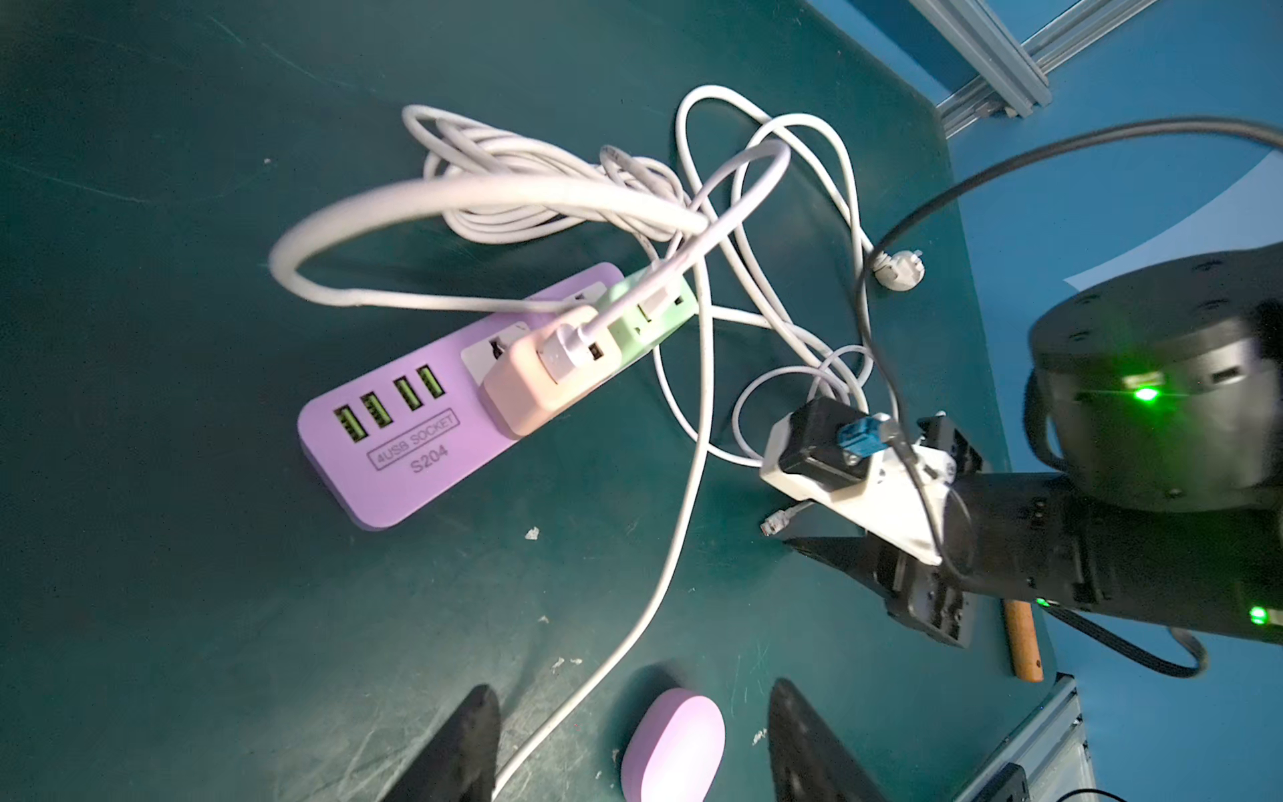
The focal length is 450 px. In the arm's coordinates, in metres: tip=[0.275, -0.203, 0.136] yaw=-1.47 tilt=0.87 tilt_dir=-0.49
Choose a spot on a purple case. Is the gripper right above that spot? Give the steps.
Purple case: pixel (673, 748)
Spot straight below the gripper: (476, 614)
Gap right in the image ≈ 0.092 m
Gap up in the image ≈ -0.062 m
Image right, in the arm's axes = (cos(yaw), sin(yaw)) = (cos(-1.47), sin(-1.47)) = (0.101, -0.995)
Image up, in the arm's axes = (-sin(yaw), cos(yaw)) = (0.995, 0.101)
Move = gap right × image right + gap up × image up = 0.092 × (0.101, -0.995) + (-0.062) × (0.995, 0.101) = (-0.052, -0.098) m
Target = tip + move = (0.275, -0.203) + (-0.052, -0.098) = (0.223, -0.301) m
Distance to move = √((-0.052)² + (-0.098)²) = 0.111 m
Lined up (within 0.02 m)? 0.111 ≥ 0.02, so no
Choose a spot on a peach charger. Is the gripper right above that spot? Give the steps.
Peach charger: pixel (534, 390)
Spot straight below the gripper: (476, 614)
Gap right in the image ≈ -0.007 m (measured parallel to the ground, though from here the point appears right of the landing spot)
Gap up in the image ≈ 0.074 m
Image right, in the arm's axes = (cos(yaw), sin(yaw)) = (cos(-1.47), sin(-1.47)) = (0.101, -0.995)
Image up, in the arm's axes = (-sin(yaw), cos(yaw)) = (0.995, 0.101)
Move = gap right × image right + gap up × image up = -0.007 × (0.101, -0.995) + 0.074 × (0.995, 0.101) = (0.073, 0.014) m
Target = tip + move = (0.275, -0.203) + (0.073, 0.014) = (0.348, -0.189) m
Distance to move = √(0.073² + 0.014²) = 0.074 m
Lined up (within 0.02 m)? 0.074 ≥ 0.02, so no
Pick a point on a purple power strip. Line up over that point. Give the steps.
Purple power strip: pixel (417, 445)
Spot straight below the gripper: (476, 614)
Gap right in the image ≈ -0.034 m
Gap up in the image ≈ 0.062 m
Image right, in the arm's axes = (cos(yaw), sin(yaw)) = (cos(-1.47), sin(-1.47)) = (0.101, -0.995)
Image up, in the arm's axes = (-sin(yaw), cos(yaw)) = (0.995, 0.101)
Move = gap right × image right + gap up × image up = -0.034 × (0.101, -0.995) + 0.062 × (0.995, 0.101) = (0.058, 0.040) m
Target = tip + move = (0.275, -0.203) + (0.058, 0.040) = (0.333, -0.163) m
Distance to move = √(0.058² + 0.040²) = 0.070 m
Already lined up (within 0.02 m)? 0.070 ≥ 0.02, so no
